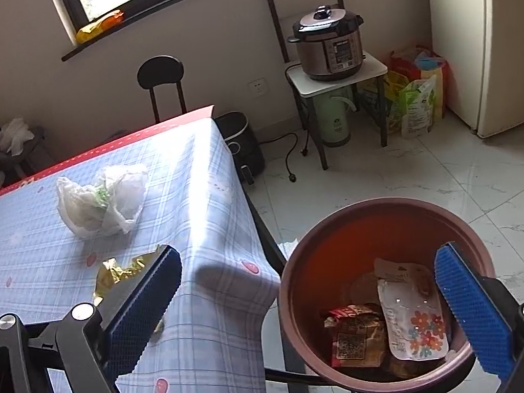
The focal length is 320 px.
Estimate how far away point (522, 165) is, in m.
1.236
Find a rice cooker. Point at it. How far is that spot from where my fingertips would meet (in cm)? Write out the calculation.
Where the fingertips would meet: at (307, 242), depth ≈ 12.9 cm
Rice cooker: at (325, 38), depth ≈ 113.8 cm
Ahead = object depth - fingertip depth = 113.8 - 12.9 = 100.9 cm
Right of the fingertips ≈ 7.8 cm
Down from the fingertips ≈ -48.3 cm
Distance = √(ahead² + right² + down²) = √(100.9² + 7.8² + (-48.3)²) = 112.1 cm
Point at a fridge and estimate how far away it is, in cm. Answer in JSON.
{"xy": [493, 17], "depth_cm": 99.7}
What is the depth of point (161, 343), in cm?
27.5
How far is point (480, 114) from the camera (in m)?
1.345
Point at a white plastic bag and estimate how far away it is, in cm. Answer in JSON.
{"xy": [106, 206], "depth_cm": 43.8}
